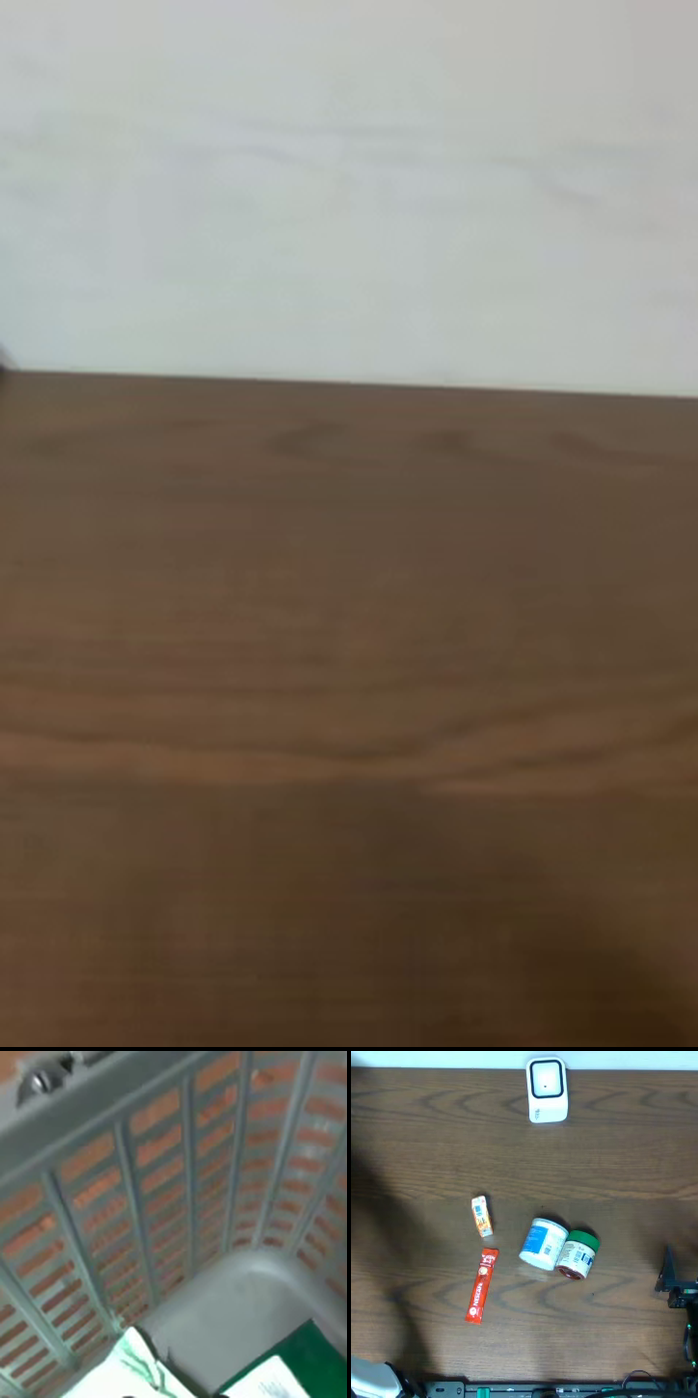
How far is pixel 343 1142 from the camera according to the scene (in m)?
0.290

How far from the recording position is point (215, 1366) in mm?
373

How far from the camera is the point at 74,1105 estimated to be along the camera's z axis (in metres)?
0.187

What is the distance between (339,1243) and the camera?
0.346 metres

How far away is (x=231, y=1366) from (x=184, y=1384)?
0.036 m

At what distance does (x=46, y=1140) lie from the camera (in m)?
0.190

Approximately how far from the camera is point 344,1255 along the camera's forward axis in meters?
0.350

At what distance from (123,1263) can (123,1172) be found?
0.078m

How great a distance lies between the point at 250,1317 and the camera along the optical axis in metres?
0.391

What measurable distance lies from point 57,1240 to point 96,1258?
40 mm

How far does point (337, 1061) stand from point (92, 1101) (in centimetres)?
12.8

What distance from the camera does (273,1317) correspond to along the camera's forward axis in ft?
1.282

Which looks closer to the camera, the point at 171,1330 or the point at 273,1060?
the point at 273,1060

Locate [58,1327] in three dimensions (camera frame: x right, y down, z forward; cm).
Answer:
(-6.6, 6.0, 30.1)

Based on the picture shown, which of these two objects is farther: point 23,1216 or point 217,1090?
point 217,1090

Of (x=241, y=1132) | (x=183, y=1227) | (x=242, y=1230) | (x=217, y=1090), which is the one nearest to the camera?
(x=217, y=1090)

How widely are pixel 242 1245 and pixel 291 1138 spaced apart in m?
0.115

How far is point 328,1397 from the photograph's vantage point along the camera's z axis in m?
0.361

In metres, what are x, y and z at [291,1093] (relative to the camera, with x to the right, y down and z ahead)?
(0.061, -0.067, 0.273)

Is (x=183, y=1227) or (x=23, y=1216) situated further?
(x=183, y=1227)

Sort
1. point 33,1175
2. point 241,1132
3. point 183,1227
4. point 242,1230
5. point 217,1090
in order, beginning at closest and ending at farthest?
point 33,1175 → point 217,1090 → point 241,1132 → point 183,1227 → point 242,1230

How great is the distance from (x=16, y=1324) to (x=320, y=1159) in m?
0.193

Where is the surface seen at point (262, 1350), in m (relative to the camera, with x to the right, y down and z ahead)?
(0.064, 0.092, 0.379)
